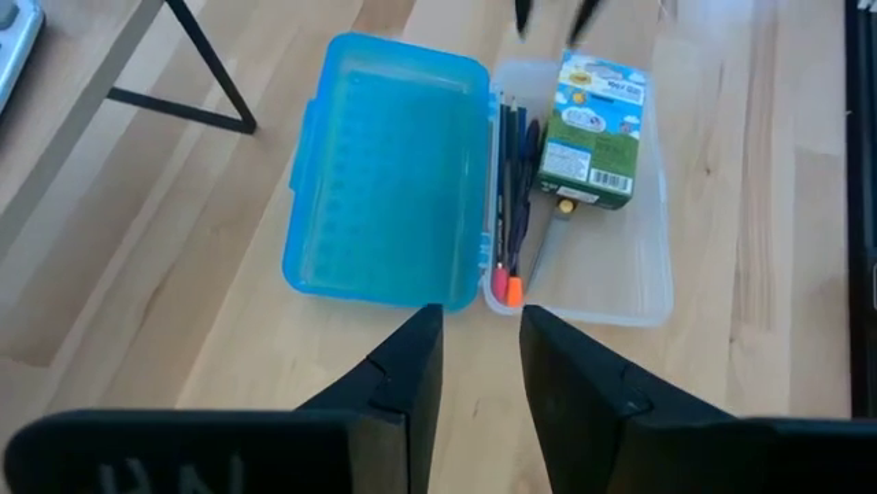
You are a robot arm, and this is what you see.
Q: From the gripper, is the pencil at x=513, y=190 toward the left or right edge of the image?
A: right
Q: Advancing 20 cm: do the gripper fingertips stop short of the yellow-green crayon box at x=591, y=131? True or false?
A: true
Q: Would the fingertips undershoot the level of the pencil at x=513, y=190 were the gripper moved 10 cm forward along its axis? True or false?
A: true
Q: For horizontal centring in the photo, must the yellow-green crayon box at x=591, y=131 travel left or right?
A: left
